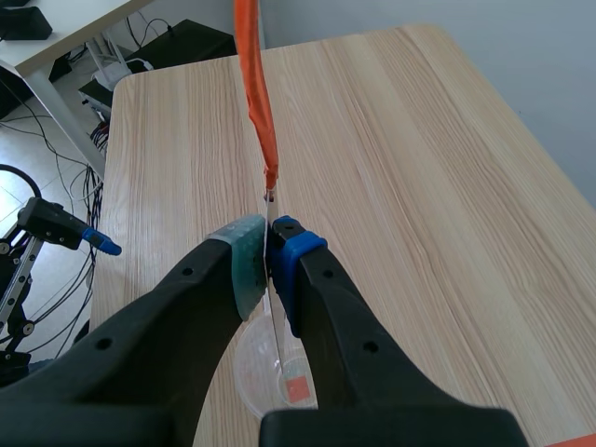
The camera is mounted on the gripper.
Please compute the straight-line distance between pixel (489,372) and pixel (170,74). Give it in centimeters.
Around 64.1 cm, point to point.
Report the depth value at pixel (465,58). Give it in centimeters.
62.8 cm or so.
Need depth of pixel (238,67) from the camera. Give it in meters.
Somewhere near 0.632 m.
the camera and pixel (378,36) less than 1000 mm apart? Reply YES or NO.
YES
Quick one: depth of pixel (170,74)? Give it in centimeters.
The camera is 63.0 cm from pixel (170,74).
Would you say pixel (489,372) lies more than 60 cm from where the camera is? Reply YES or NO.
NO
